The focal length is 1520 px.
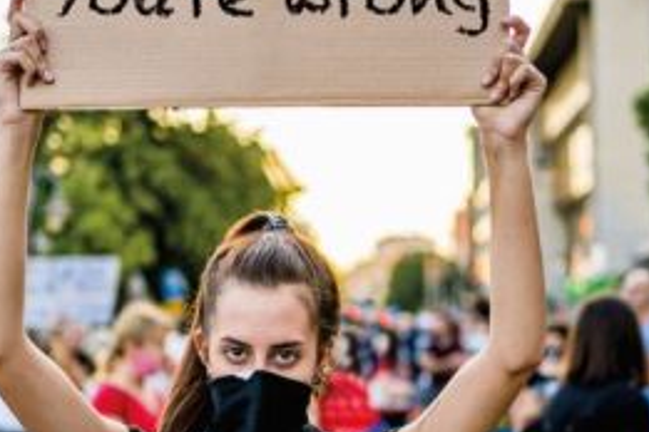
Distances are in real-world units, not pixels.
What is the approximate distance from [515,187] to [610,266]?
2106 inches

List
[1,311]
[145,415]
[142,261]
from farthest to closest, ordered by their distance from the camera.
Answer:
[142,261] → [145,415] → [1,311]

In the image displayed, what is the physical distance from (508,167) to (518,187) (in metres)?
0.04

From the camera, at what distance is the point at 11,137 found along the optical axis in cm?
238

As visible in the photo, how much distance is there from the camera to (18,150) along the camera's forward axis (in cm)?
238

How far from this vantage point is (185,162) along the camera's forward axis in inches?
2296

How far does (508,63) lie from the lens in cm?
247

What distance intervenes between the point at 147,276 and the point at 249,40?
5736cm

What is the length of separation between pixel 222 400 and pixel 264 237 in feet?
0.96

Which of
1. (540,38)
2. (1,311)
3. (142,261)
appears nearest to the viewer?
(1,311)

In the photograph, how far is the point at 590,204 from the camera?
200ft

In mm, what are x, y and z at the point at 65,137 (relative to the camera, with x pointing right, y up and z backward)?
(-9319, 2818, -54902)

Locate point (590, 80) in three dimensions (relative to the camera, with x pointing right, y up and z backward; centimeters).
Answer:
(1001, 508, -5822)

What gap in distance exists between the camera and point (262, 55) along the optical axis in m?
2.51

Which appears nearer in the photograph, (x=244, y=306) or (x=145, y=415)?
(x=244, y=306)

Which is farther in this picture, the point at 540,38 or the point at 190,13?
the point at 540,38

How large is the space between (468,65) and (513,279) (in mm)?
354

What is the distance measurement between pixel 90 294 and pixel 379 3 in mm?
24146

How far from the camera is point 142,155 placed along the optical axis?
56.3 meters

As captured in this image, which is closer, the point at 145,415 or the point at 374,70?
the point at 374,70

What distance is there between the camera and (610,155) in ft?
186

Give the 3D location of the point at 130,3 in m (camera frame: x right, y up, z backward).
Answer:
(-0.32, 0.34, -2.49)

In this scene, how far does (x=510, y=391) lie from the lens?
249 centimetres
